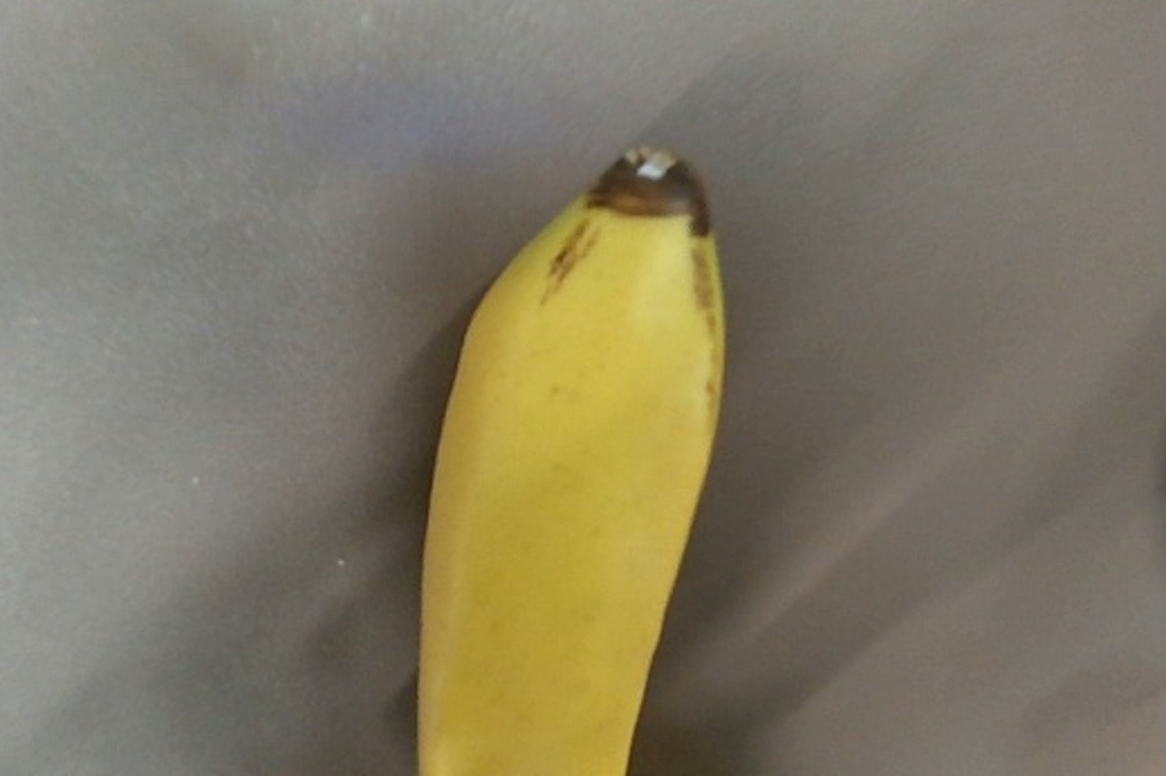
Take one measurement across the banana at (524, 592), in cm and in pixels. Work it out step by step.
True size ≈ 3.5 cm
Endpoints: (421, 585), (667, 603)
Size in pixels = √((667 - 421)² + (603 - 585)²) = 247 px
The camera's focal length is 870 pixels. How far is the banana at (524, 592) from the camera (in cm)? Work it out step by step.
Depth = focal length · true size / size in pixels = 870 · 3.5 / 247 = 12.3 cm
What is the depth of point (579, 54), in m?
0.117
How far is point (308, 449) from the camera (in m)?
0.135
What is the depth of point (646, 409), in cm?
10.7
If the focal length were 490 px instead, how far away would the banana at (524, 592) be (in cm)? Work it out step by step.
Depth = focal length · true size / size in pixels = 490 · 3.5 / 247 = 6.9 cm
